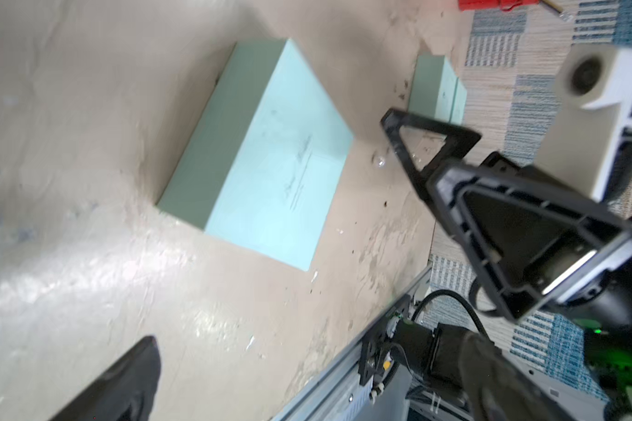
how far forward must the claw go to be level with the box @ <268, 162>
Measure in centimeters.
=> 6.9 centimeters
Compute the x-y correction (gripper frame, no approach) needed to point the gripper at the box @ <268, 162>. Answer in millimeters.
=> Left: 21 millimeters, then up: 26 millimeters
